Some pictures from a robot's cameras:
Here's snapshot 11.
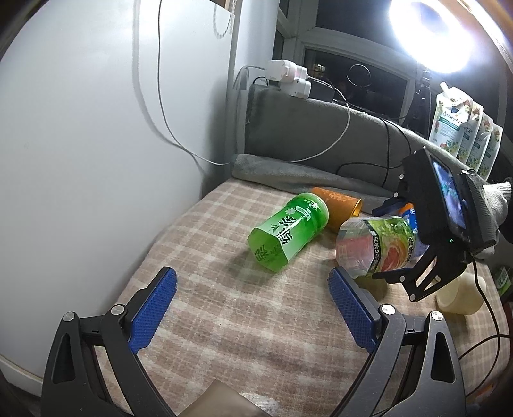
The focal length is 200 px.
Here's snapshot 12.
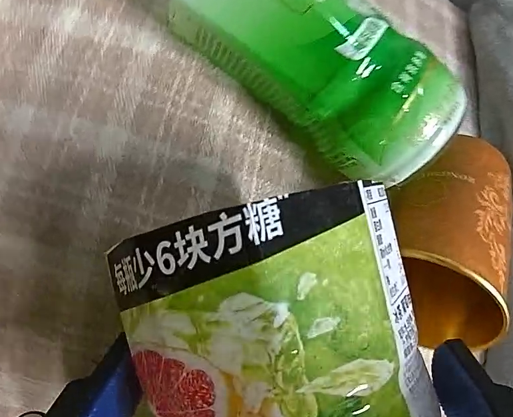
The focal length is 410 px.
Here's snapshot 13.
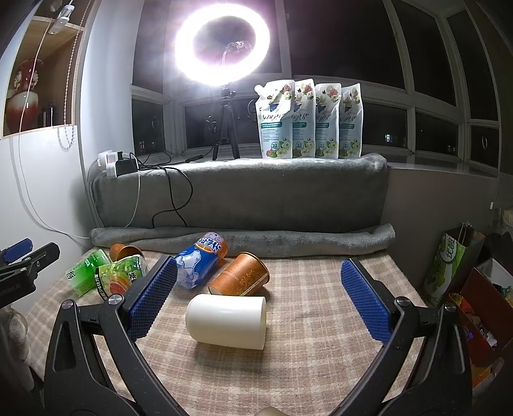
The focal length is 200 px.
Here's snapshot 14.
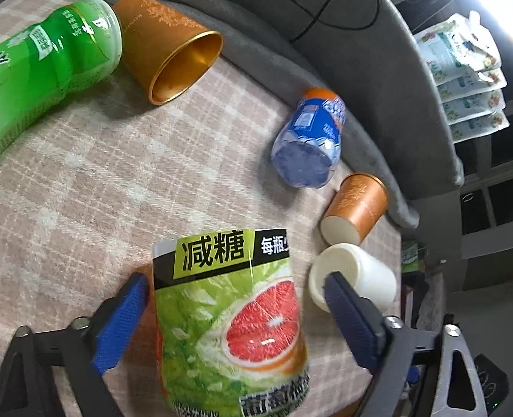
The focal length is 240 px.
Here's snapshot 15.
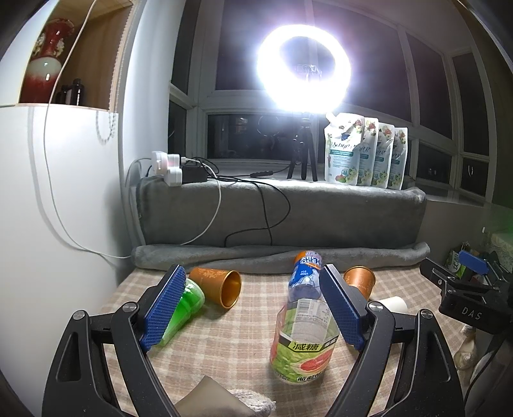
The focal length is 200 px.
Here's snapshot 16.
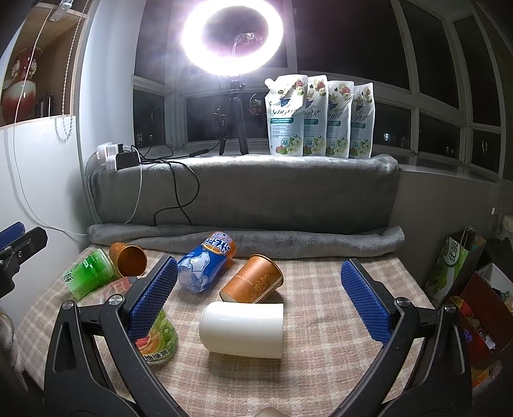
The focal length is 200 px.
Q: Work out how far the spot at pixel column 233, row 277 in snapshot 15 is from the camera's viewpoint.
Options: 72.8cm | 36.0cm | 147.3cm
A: 36.0cm
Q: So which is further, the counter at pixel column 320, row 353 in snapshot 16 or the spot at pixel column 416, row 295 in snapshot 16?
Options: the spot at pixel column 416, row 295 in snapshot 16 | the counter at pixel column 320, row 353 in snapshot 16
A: the spot at pixel column 416, row 295 in snapshot 16
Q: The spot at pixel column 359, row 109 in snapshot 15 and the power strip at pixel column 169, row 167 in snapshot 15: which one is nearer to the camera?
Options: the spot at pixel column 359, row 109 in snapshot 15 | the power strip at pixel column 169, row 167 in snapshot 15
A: the power strip at pixel column 169, row 167 in snapshot 15
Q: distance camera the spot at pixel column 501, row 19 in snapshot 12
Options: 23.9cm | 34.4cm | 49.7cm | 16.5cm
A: 23.9cm
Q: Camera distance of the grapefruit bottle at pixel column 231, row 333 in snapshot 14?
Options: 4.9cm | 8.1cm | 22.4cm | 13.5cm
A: 8.1cm
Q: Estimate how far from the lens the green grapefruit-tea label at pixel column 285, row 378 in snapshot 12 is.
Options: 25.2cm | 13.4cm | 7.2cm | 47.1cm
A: 7.2cm
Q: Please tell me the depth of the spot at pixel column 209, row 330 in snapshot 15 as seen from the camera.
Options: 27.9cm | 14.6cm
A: 27.9cm
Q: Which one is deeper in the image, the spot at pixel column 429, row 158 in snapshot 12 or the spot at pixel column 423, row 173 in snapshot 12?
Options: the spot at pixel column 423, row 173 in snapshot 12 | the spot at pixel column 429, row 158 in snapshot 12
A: the spot at pixel column 423, row 173 in snapshot 12
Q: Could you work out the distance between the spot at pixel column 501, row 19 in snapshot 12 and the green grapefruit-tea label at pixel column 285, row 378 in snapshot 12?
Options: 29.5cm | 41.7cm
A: 29.5cm
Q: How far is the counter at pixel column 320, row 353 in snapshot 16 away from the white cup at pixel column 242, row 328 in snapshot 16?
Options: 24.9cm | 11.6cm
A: 11.6cm
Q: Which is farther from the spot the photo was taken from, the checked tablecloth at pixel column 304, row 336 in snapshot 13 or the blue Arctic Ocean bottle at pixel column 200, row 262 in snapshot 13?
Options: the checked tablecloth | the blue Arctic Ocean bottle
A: the blue Arctic Ocean bottle
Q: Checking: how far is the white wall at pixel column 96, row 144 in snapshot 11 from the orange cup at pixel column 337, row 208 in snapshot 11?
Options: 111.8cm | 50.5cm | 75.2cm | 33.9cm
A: 33.9cm
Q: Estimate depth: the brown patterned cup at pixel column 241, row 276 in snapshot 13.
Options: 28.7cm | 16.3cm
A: 28.7cm
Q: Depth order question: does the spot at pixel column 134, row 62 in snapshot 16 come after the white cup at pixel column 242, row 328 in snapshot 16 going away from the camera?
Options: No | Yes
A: Yes
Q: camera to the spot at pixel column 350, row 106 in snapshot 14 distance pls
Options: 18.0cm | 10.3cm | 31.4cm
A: 31.4cm
